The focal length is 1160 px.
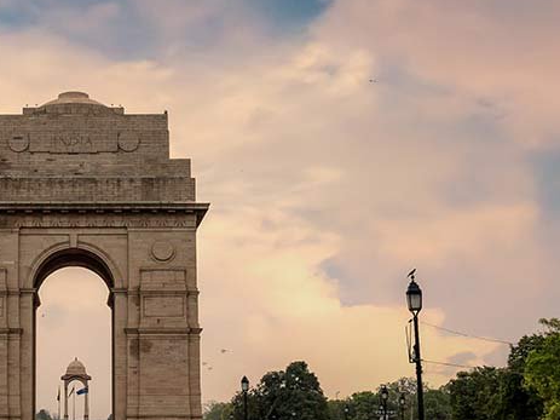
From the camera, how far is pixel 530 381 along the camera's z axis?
7445 cm

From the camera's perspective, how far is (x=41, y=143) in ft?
256

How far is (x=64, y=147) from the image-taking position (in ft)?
256

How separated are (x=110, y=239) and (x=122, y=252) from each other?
3.93 ft

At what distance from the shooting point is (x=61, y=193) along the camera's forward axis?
2988 inches

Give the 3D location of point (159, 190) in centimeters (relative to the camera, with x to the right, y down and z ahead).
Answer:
(-804, -129, 7741)

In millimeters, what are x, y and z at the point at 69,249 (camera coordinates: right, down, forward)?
(-13955, 2667, 76540)

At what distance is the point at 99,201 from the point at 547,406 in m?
30.1

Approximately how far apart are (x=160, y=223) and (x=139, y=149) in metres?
5.65

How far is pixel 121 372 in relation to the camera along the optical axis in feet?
244

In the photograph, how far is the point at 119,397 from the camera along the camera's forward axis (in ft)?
245

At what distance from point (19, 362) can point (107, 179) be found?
44.1 ft

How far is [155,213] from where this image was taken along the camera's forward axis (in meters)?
76.5

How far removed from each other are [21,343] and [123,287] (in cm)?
771

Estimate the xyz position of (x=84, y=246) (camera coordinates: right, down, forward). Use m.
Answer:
(-12.91, 2.41, 76.17)

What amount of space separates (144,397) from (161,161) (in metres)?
16.2

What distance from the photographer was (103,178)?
76670 millimetres

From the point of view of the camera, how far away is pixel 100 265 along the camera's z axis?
78.8 meters
